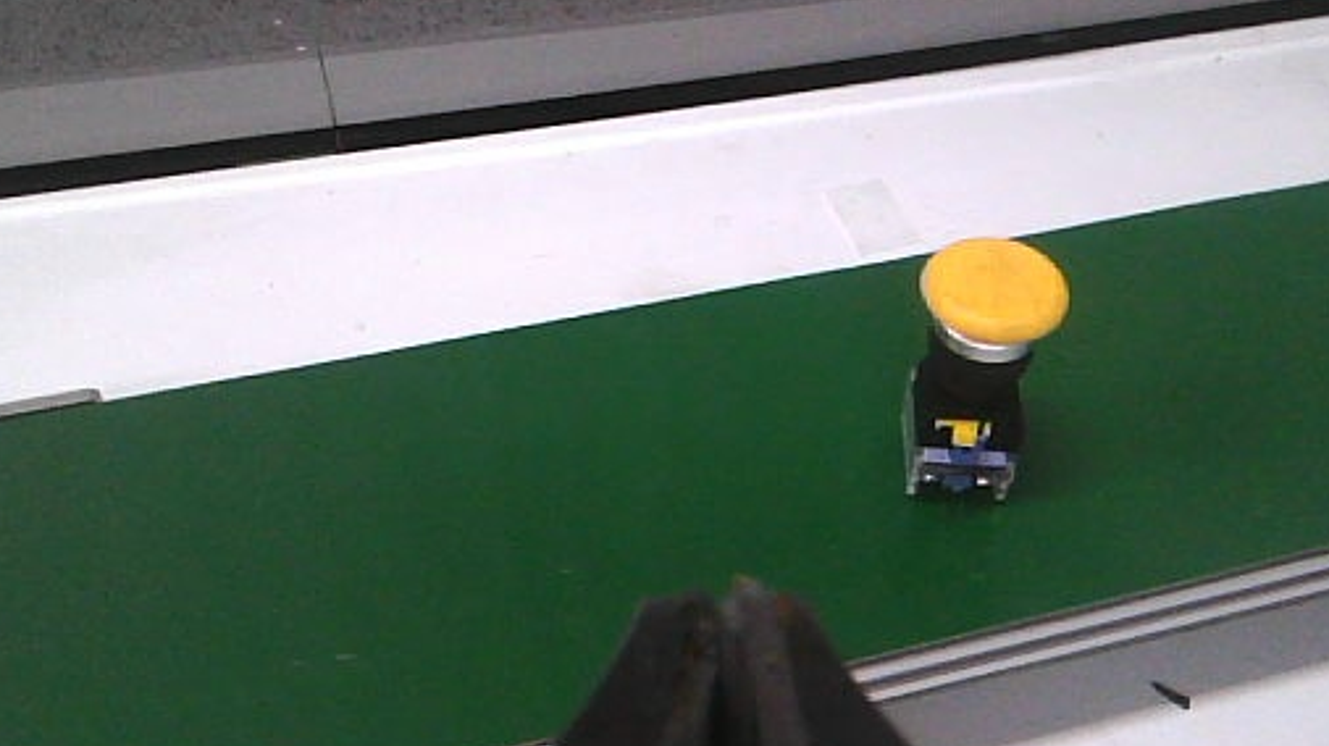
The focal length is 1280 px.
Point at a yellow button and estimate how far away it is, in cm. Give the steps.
Pixel: (991, 287)
Edges: (923, 291), (1067, 291)
Apparent span = 1067 - 923 = 144 px
Real span: about 3.7 cm
Depth = focal length * real span / apparent span = 1280 * 3.7 / 144 = 32.9 cm
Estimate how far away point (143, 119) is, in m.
0.566
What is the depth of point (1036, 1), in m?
0.642
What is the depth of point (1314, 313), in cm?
43.8
